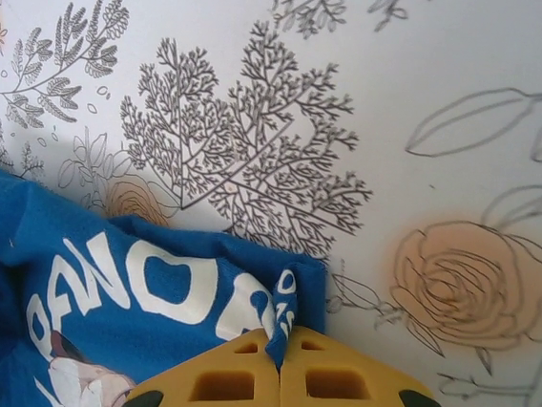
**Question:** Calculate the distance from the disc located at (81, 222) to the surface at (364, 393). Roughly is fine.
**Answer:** not in view

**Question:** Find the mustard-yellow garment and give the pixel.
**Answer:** no mustard-yellow garment visible

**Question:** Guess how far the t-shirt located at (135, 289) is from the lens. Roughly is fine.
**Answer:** ~11 cm

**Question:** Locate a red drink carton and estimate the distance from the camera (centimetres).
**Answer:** not in the image

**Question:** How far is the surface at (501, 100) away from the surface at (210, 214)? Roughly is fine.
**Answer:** ~8 cm

